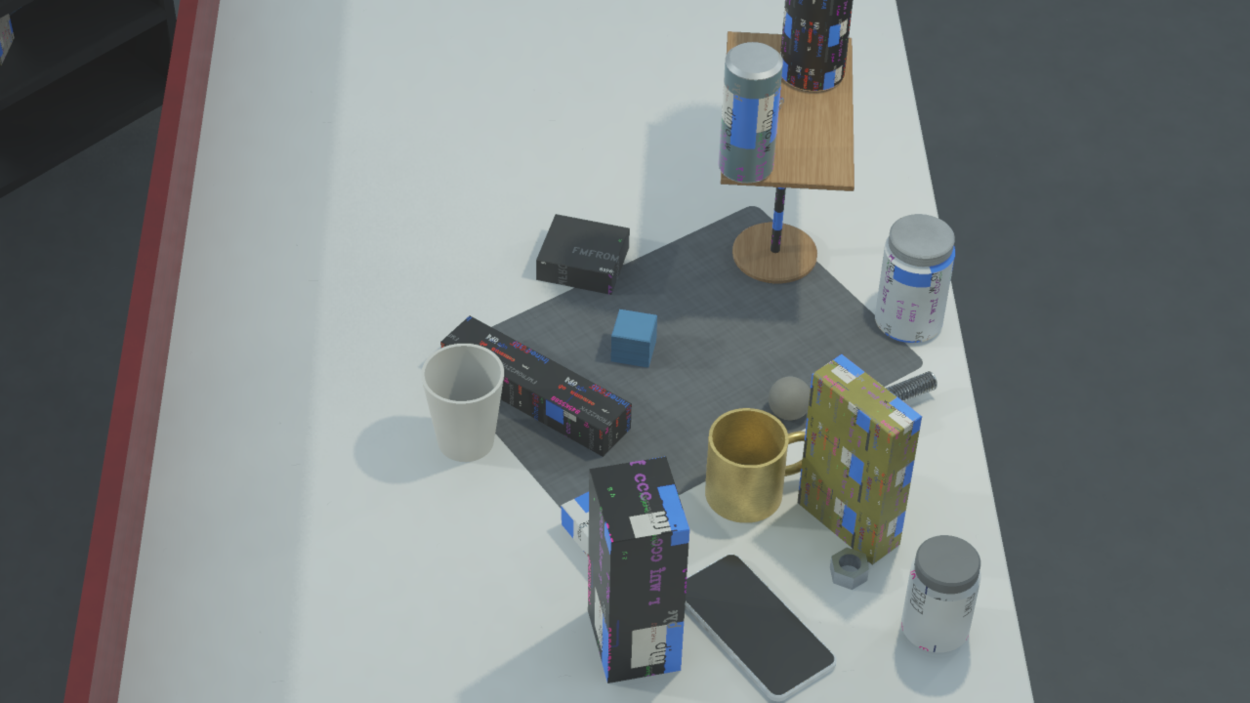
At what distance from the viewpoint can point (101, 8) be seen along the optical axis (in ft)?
11.41

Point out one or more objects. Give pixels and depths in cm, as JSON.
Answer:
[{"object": "cube", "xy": [634, 338], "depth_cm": 220.5}]

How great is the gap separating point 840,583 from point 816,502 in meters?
0.09

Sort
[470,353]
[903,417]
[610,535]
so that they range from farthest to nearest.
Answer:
[470,353] > [903,417] > [610,535]

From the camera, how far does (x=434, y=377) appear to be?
211.8 cm

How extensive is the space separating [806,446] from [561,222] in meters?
0.43

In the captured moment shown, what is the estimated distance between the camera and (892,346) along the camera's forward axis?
7.409 feet

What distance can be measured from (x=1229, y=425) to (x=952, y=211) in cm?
55.9

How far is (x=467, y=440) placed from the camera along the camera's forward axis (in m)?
2.11

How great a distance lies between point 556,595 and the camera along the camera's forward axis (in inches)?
79.98

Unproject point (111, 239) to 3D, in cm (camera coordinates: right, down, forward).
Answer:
(-77.5, -16.9, 336.5)

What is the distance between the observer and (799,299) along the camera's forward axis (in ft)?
7.55

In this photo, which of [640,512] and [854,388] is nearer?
[640,512]

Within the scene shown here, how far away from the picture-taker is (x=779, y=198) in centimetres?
228.3

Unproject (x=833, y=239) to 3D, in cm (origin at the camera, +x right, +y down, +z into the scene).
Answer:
(22.2, -11.9, 236.6)

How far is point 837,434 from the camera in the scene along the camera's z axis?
1999 millimetres

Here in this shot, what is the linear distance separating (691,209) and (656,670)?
2.007 feet
